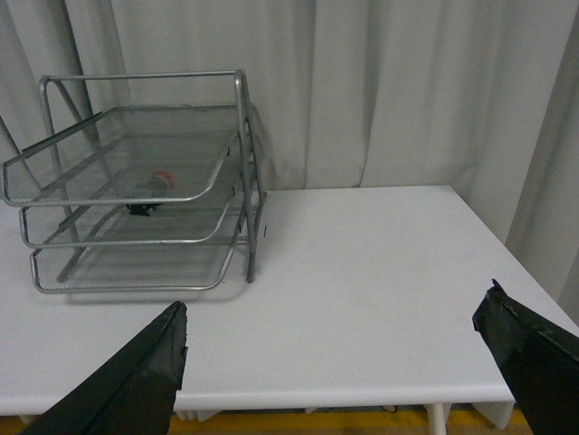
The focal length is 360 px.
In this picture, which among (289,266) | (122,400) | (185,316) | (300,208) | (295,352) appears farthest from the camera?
(300,208)

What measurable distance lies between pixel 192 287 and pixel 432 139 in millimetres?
524

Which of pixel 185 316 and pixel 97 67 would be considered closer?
pixel 185 316

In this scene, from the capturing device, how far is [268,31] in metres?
0.59

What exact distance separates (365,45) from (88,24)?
1.502 ft

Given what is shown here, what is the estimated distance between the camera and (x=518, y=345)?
0.284 feet

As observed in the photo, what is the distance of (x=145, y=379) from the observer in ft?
0.25

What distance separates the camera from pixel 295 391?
14.59 inches

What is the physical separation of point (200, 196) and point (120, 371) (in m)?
0.34

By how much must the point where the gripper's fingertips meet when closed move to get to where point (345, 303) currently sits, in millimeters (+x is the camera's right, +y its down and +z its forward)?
(66, 85, 379)

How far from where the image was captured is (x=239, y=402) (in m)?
0.37

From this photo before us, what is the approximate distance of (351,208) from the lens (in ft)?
2.26

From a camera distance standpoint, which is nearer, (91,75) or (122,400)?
(122,400)

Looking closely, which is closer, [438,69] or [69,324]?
[69,324]

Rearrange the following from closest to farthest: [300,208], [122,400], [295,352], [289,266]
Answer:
[122,400], [295,352], [289,266], [300,208]

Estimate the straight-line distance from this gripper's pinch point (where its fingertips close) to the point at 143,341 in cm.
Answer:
4.6

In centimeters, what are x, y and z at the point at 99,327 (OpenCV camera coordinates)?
(-24.4, 13.6, 45.9)

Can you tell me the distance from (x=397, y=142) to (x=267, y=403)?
53.2 centimetres

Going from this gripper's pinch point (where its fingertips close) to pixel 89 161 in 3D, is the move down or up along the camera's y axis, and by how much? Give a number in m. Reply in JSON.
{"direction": "up", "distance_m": 0.114}

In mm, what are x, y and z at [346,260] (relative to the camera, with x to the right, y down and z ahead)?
(88, 60, 558)

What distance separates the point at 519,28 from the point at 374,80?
0.784 ft

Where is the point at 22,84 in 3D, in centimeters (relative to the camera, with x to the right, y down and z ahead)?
(-47.9, -24.5, 63.8)

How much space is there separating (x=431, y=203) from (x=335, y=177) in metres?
0.20

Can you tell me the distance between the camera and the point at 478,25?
0.59m

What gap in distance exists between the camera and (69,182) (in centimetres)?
48.6

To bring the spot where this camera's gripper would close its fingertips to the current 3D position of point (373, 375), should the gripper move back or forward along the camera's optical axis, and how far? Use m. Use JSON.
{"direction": "forward", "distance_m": 0.283}

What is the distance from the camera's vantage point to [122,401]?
69 millimetres
